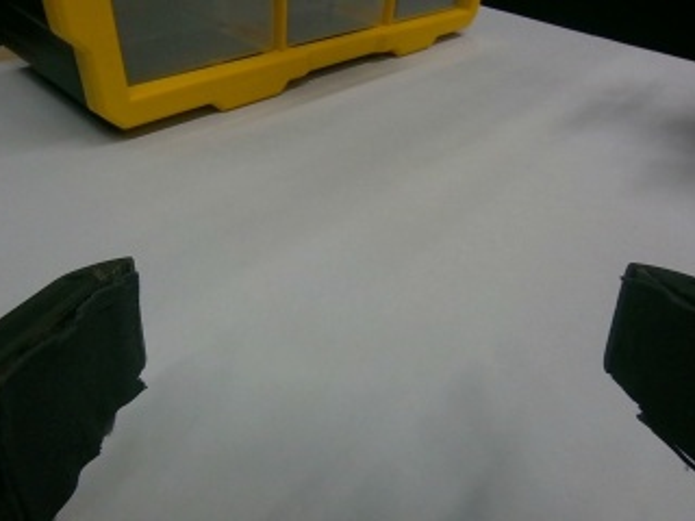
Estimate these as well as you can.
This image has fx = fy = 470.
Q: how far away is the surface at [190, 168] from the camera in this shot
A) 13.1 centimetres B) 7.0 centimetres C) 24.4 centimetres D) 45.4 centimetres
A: C
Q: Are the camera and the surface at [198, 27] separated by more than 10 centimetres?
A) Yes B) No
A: A
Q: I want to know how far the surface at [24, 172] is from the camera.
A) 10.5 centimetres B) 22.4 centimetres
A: B
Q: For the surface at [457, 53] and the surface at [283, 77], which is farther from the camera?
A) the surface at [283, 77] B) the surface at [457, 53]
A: B
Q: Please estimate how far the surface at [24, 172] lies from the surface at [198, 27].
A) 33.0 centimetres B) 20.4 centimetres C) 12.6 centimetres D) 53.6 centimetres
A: C
